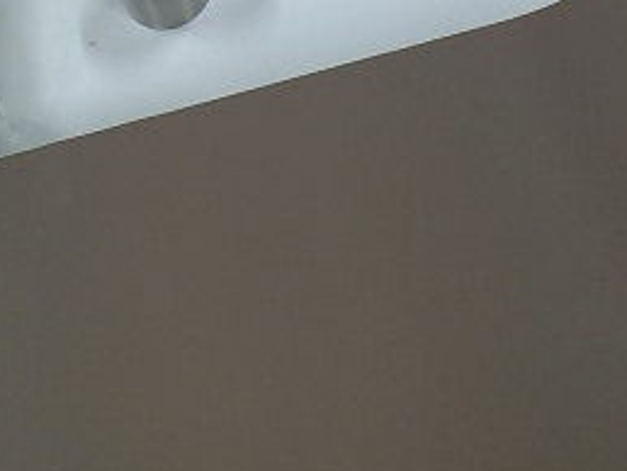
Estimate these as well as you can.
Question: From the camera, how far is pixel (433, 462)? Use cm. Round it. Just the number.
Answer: 47

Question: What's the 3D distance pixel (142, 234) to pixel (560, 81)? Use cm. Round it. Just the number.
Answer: 20

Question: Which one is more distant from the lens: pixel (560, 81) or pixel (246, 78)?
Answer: pixel (246, 78)

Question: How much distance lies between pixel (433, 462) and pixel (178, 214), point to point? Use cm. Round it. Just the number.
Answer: 17

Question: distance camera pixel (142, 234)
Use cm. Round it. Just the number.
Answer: 53

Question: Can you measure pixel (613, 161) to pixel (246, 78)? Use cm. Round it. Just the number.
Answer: 24

